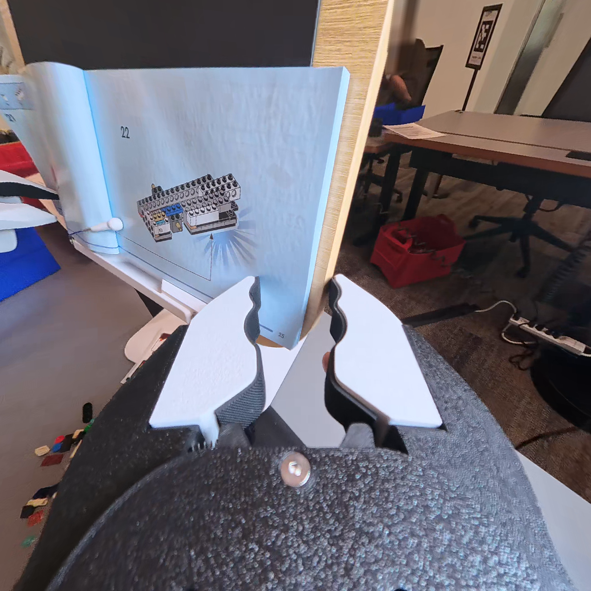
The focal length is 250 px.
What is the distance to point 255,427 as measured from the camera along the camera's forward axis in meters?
0.266

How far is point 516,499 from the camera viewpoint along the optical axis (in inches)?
1.92

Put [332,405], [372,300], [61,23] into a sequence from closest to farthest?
[332,405], [372,300], [61,23]

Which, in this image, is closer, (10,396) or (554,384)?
(10,396)

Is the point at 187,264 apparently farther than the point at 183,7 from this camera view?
Yes

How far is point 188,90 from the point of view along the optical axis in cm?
12.3

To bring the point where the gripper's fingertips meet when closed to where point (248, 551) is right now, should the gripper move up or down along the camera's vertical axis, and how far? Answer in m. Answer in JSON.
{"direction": "down", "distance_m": 0.049}

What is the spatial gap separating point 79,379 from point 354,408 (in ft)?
1.267

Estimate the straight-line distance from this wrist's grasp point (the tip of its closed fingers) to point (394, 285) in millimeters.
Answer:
1462

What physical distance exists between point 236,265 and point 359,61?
10.3cm

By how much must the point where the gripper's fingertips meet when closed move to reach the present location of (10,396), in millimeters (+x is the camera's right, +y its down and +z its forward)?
(-344, 130, 155)

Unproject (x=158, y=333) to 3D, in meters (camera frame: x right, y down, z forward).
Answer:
(-0.198, 0.054, 0.357)

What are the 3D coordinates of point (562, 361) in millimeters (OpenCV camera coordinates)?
(1148, 283, 1064)

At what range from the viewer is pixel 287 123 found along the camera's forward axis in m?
0.101

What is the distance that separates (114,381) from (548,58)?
22.476 feet

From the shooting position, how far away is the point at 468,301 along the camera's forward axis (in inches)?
55.11

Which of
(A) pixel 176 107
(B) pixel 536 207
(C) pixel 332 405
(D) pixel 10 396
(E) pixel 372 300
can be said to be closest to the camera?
(C) pixel 332 405

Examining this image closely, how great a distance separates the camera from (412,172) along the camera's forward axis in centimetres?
294.4

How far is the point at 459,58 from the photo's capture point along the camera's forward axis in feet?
9.852

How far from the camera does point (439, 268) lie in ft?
4.795

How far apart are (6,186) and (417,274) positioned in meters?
1.566

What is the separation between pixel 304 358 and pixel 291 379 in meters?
0.033

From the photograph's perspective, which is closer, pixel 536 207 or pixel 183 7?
pixel 183 7

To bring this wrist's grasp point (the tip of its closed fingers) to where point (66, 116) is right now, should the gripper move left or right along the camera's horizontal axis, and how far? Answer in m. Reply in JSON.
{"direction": "left", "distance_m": 0.157}

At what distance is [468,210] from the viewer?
2.184 meters

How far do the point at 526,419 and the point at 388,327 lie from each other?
129.0 centimetres

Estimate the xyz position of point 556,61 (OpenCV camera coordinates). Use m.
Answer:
(4.146, -3.720, 3.945)
